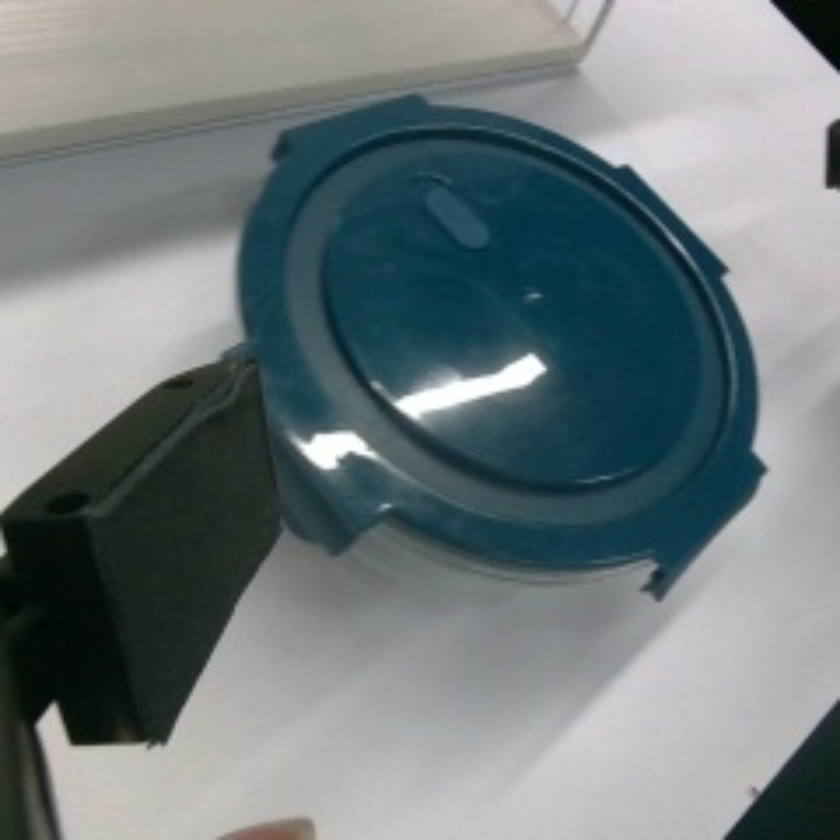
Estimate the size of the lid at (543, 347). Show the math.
Physical size: about 14.1 cm
Edges: (241, 307), (754, 376)
Apparent size = sqrt((754 - 241)^2 + (376 - 307)^2) = 518 px
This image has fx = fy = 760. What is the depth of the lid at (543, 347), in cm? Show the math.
Distance from the camera = focal length * physical size / apparent size = 760 * 14.1 / 518 = 20.7 cm
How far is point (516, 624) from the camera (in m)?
0.233
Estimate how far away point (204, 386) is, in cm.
9.2
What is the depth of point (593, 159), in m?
0.245
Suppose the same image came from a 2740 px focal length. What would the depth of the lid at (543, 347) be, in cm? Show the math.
Distance from the camera = focal length * physical size / apparent size = 2740 * 14.1 / 518 = 74.6 cm
